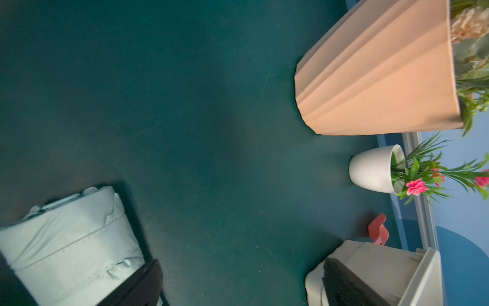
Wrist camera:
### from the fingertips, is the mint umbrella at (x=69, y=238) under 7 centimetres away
No

